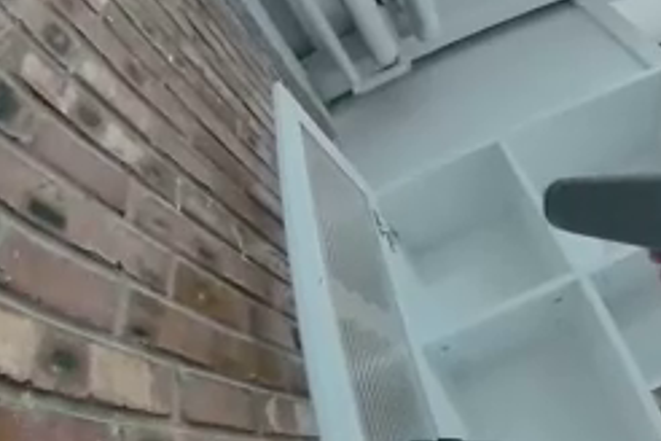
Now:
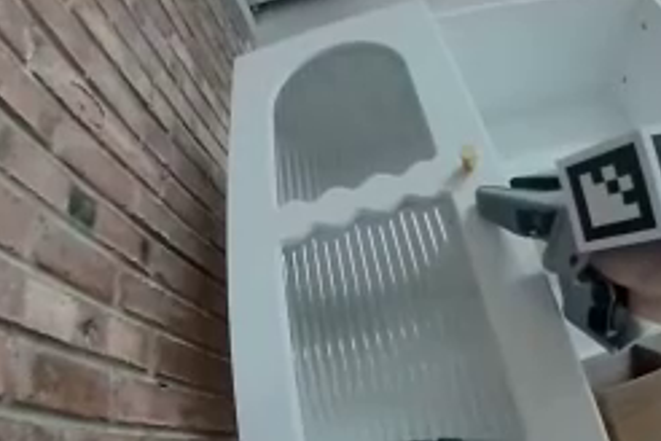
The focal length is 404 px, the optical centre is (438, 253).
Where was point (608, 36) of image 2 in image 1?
[648, 108]
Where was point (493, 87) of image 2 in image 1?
[560, 169]
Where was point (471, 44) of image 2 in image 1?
[540, 145]
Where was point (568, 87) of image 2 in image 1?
[620, 153]
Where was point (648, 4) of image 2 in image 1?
out of view
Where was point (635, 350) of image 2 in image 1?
out of view
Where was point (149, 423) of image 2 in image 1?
out of view
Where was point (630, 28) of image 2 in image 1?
out of view
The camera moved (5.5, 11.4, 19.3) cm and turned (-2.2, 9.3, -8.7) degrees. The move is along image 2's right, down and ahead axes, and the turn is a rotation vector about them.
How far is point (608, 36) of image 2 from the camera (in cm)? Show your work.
In image 1: (648, 108)
Lens distortion: too large to triangulate
Depth by eye ≈ 65.5 cm
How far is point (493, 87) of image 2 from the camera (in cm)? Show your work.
In image 1: (560, 169)
Lens distortion: too large to triangulate
Depth by eye ≈ 70.2 cm
